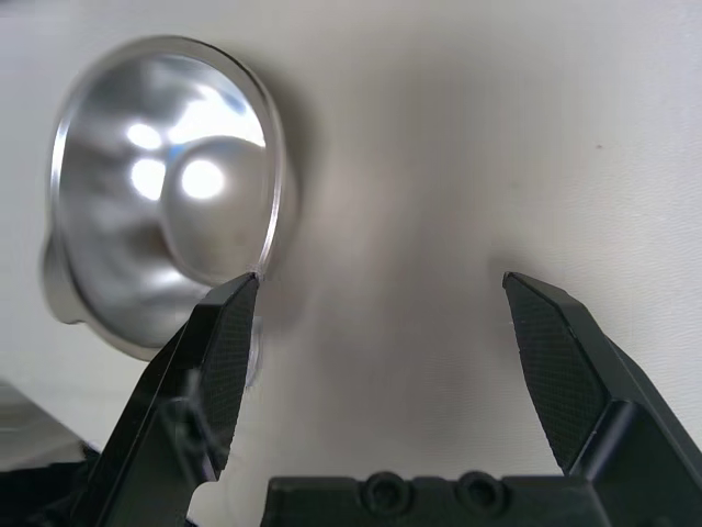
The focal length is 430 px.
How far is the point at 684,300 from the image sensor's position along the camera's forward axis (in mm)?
116

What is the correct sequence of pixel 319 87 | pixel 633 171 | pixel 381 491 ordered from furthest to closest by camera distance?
1. pixel 319 87
2. pixel 633 171
3. pixel 381 491

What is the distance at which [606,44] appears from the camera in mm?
122

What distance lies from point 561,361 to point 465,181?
0.248 ft

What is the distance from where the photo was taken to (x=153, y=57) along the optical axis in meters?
0.160

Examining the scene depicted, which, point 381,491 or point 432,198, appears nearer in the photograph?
point 381,491

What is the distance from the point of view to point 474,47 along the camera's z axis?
0.458ft

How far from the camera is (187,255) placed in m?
0.197

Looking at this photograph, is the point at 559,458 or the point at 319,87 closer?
the point at 559,458

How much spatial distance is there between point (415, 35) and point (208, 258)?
0.122 meters

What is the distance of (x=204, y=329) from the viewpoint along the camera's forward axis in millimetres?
82

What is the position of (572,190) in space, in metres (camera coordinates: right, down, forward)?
(0.067, -0.022, 0.128)

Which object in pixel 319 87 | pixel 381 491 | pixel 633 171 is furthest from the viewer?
pixel 319 87

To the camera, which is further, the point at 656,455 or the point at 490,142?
the point at 490,142

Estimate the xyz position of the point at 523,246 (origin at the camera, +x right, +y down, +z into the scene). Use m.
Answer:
(0.056, -0.005, 0.135)

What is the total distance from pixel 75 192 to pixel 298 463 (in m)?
0.150

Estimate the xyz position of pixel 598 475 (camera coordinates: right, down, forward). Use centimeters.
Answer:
(4.4, 3.7, 7.4)

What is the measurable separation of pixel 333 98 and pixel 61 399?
0.250 m

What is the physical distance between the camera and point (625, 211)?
0.122 m

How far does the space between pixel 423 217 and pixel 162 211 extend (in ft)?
0.401

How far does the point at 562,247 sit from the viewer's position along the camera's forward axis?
130mm

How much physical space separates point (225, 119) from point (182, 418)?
0.462 feet

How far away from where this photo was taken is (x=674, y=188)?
0.117 m
